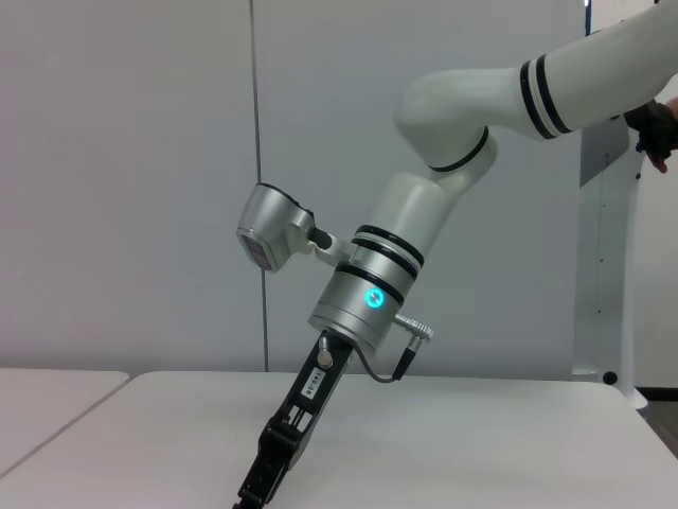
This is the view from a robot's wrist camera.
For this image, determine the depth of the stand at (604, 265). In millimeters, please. 1780 mm
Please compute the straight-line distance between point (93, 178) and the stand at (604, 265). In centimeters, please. 142.7 cm
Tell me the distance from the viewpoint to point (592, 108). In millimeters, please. 446 mm
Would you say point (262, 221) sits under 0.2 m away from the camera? no
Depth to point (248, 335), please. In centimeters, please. 83.6 cm
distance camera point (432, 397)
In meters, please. 0.719 m
